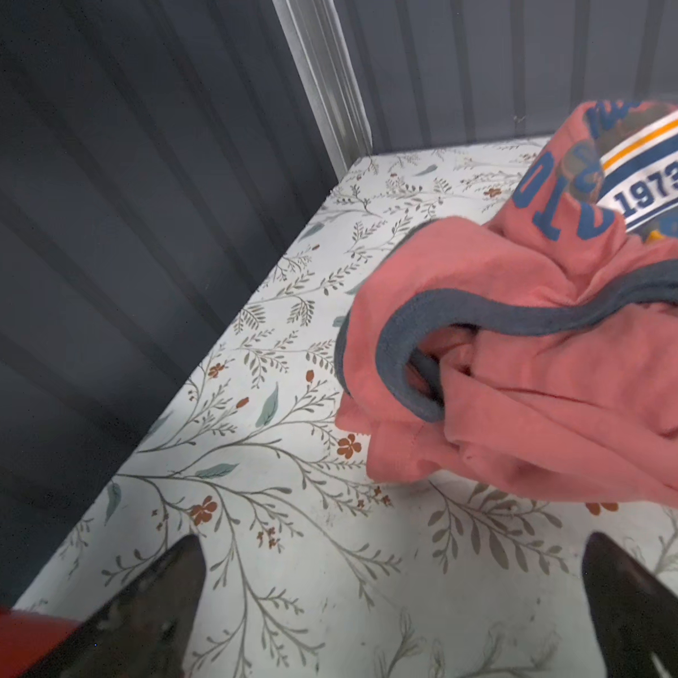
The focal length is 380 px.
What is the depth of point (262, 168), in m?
0.40
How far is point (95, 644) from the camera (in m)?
0.06
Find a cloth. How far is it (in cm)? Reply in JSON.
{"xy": [574, 417], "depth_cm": 14.3}
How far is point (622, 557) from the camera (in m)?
0.08
